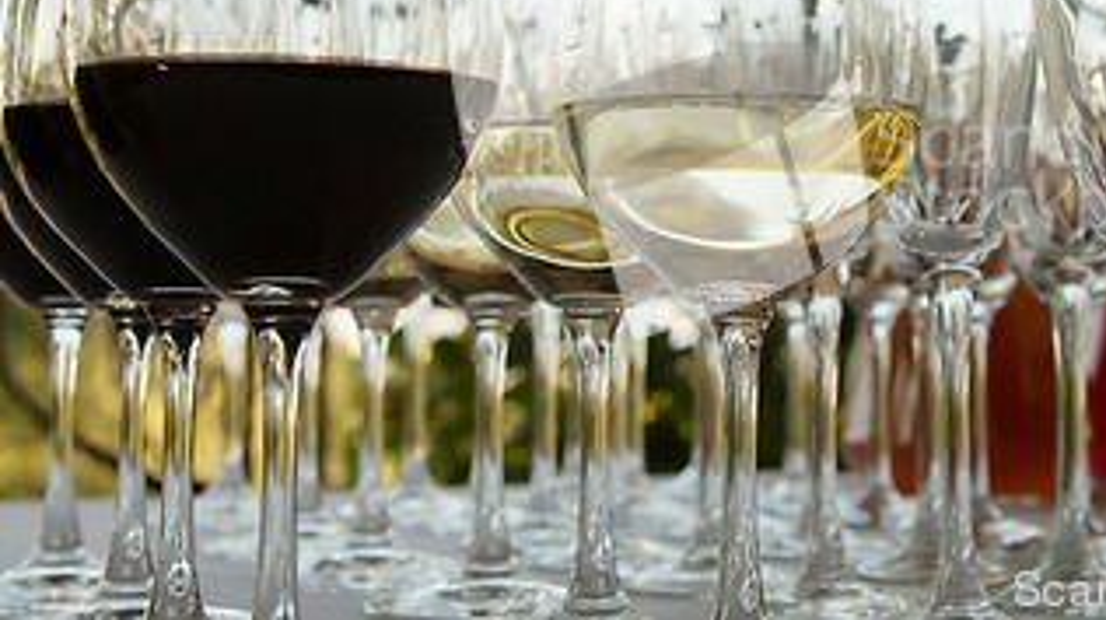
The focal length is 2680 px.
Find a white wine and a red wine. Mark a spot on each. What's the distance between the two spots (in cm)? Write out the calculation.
White wine: pixel (740, 183), depth ≈ 60.1 cm
Red wine: pixel (281, 162), depth ≈ 60.1 cm
Difference across the image ≈ 10.3 cm
Depth difference = 60.1 - 60.1 = 0.0 cm
Straight-line distance = √(difference across the image² + depth difference²) = √(10.3² + 0.0²) = 10.3 cm
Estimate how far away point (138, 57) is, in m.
0.594
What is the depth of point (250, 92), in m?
0.594
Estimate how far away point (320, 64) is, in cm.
59.3
